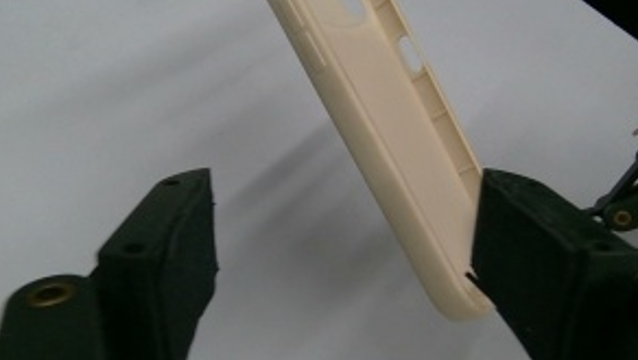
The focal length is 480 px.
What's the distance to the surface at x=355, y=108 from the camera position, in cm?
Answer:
Roughly 15.4 cm.
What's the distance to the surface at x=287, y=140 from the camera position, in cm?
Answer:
Roughly 27.8 cm.
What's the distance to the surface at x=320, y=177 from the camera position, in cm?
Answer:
Roughly 27.2 cm.
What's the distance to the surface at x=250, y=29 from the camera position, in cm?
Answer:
Roughly 31.7 cm.
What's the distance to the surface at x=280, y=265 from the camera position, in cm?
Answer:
Roughly 23.7 cm.
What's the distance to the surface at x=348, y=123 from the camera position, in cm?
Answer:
Roughly 15.5 cm.
